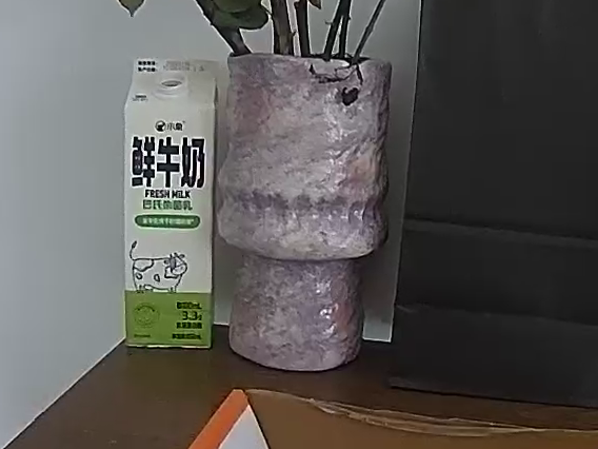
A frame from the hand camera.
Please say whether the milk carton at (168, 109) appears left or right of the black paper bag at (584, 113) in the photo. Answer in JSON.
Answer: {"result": "left"}
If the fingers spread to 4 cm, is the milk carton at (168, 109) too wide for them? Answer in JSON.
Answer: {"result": true}
